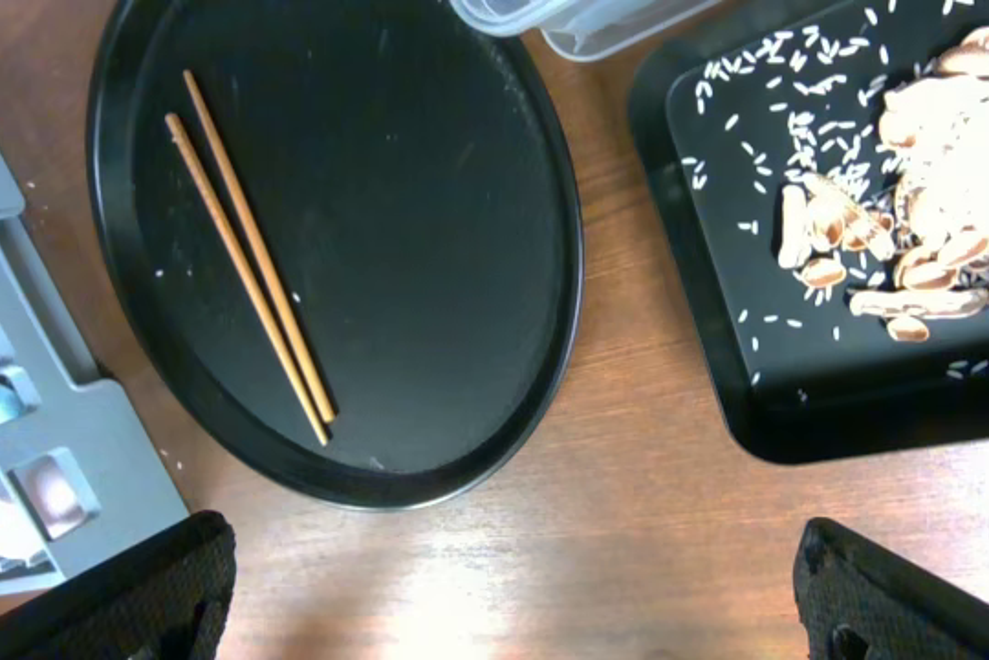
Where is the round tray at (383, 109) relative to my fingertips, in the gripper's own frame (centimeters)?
left: 7.2 centimeters / up: 4.6 centimeters / forward: 27.6 centimeters

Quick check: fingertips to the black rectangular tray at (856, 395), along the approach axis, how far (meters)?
0.169 meters

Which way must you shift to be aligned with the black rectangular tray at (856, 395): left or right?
right

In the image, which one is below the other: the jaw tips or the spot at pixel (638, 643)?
the spot at pixel (638, 643)

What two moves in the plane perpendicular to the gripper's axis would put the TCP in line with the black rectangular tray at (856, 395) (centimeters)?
right: 16.1 centimeters / down: 7.2 centimeters

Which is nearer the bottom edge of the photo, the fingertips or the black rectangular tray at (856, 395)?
the fingertips

